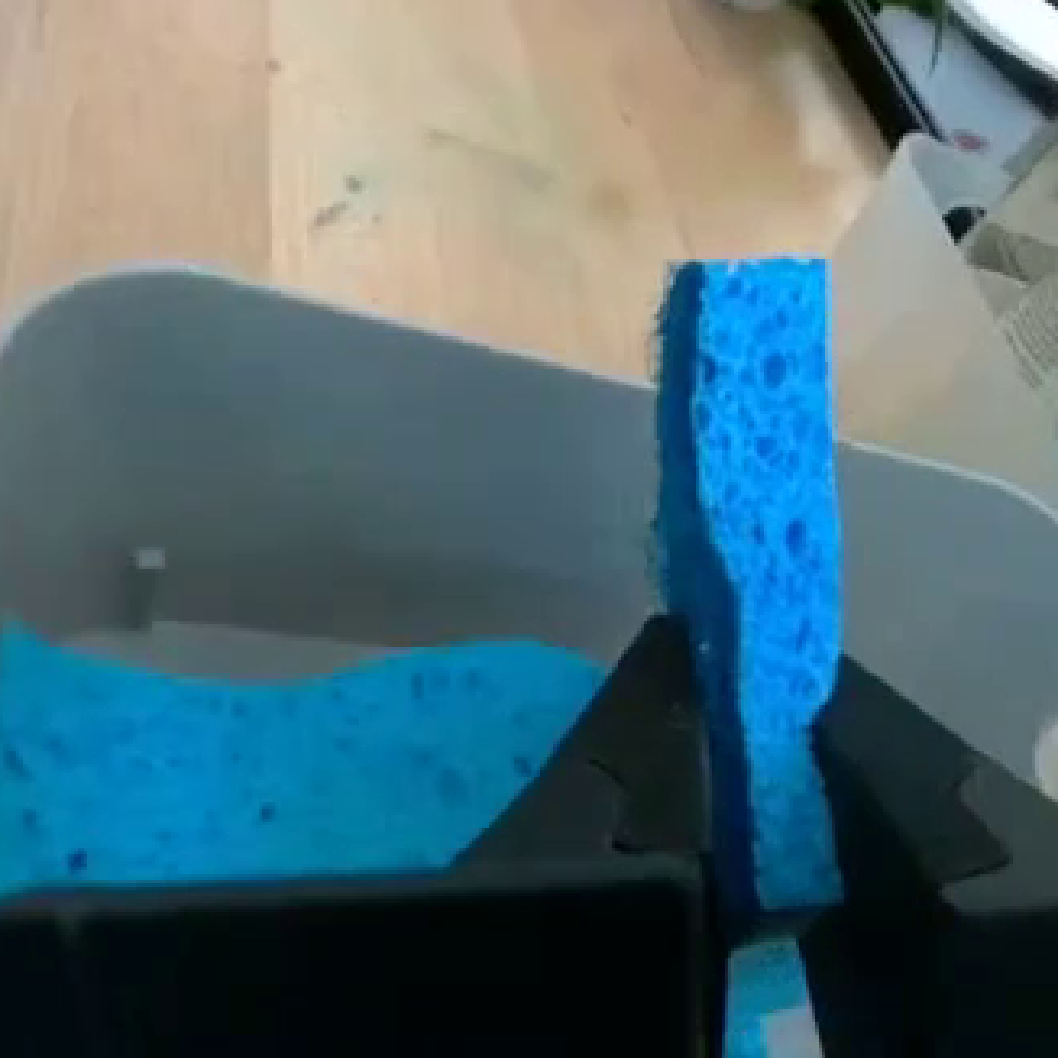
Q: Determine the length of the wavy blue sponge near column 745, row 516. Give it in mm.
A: 57 mm
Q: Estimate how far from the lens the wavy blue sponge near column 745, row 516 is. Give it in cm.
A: 9.1 cm
